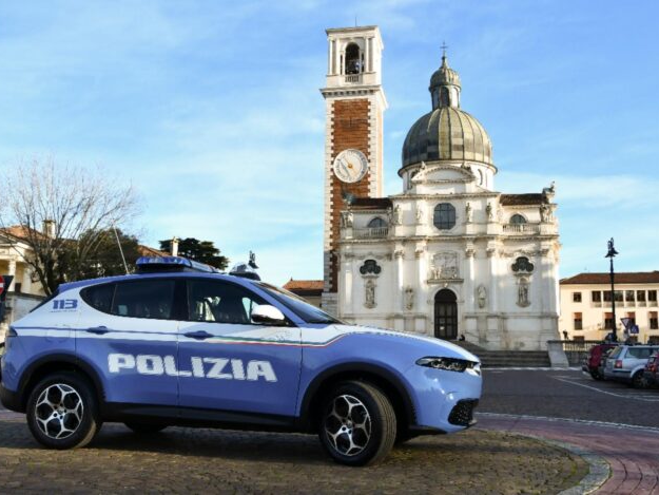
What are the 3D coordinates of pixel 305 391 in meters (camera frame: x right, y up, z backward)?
(-0.22, -1.28, -6.33)

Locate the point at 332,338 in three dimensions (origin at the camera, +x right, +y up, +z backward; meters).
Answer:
(0.03, -0.82, -6.40)

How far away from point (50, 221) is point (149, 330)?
28.0 m

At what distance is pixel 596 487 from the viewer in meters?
5.51

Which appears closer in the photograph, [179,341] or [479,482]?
[479,482]

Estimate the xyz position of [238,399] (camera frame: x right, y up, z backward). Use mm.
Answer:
(-829, -1389, -6496)

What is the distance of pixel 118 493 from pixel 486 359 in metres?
42.1

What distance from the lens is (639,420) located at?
456 inches

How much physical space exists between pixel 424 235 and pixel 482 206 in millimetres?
4905

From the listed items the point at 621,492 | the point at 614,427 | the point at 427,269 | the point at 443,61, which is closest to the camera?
the point at 621,492

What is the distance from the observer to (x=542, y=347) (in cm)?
5128

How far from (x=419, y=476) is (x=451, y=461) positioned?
867 mm

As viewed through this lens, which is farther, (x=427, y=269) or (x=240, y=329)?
(x=427, y=269)

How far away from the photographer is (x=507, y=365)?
4470cm

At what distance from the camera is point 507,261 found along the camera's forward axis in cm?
5357

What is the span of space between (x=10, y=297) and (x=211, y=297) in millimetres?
28526

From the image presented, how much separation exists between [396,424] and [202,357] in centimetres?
190

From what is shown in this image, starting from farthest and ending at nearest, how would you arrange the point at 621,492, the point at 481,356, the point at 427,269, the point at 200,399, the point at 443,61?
the point at 443,61, the point at 427,269, the point at 481,356, the point at 200,399, the point at 621,492

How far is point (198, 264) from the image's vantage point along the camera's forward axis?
765 cm

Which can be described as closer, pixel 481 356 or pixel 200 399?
pixel 200 399

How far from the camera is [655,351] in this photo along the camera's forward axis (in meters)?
22.6

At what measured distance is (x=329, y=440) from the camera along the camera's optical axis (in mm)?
6282

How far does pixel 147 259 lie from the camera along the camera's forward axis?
24.5 feet
